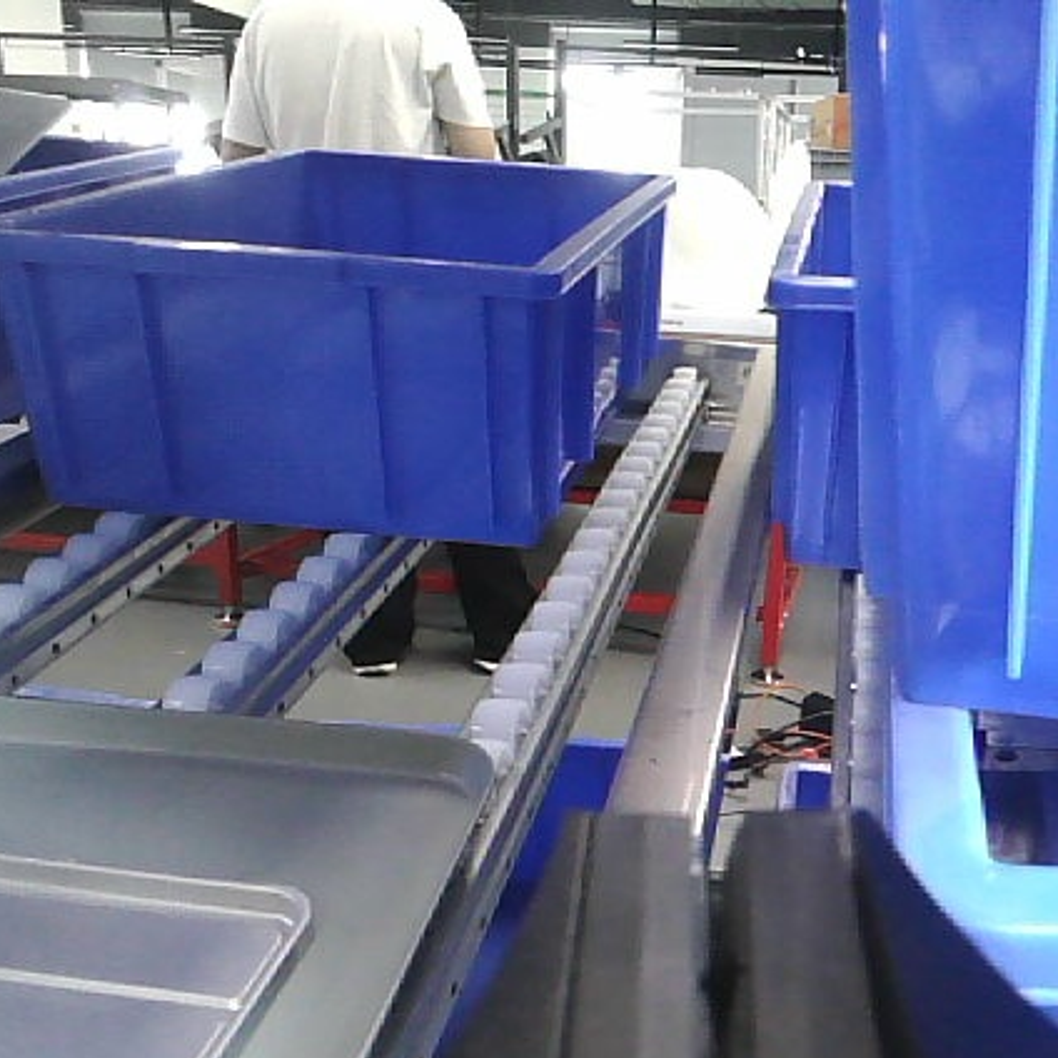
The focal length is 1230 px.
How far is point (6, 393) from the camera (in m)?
0.804
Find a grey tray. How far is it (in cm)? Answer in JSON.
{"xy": [81, 996], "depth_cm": 37.8}
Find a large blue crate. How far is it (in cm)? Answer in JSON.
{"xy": [290, 338], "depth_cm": 69.9}
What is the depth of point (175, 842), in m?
0.451
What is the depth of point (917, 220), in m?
0.238
